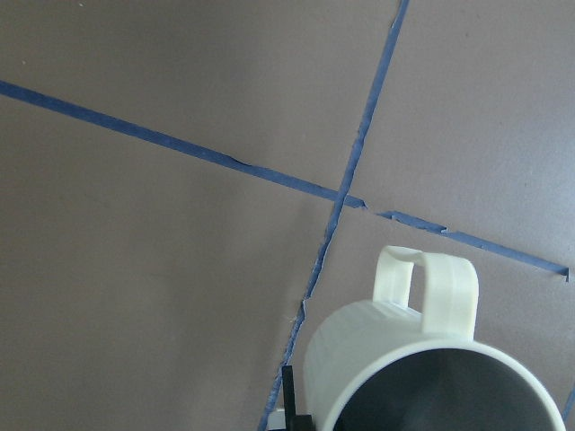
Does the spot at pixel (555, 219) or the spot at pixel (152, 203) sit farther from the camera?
That's the spot at pixel (555, 219).

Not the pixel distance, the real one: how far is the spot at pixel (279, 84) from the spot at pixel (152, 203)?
Approximately 15.2 centimetres.

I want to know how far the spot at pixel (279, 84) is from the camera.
The depth is 36.8 centimetres.

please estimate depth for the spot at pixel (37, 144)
32.8 centimetres.

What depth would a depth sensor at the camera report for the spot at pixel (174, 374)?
Its depth is about 39.1 centimetres.

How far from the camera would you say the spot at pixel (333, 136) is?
Somewhere near 38.9 centimetres.

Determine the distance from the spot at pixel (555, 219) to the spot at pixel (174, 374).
44.1 centimetres or so.

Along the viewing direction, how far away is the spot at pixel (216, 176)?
Roughly 36.8 centimetres.

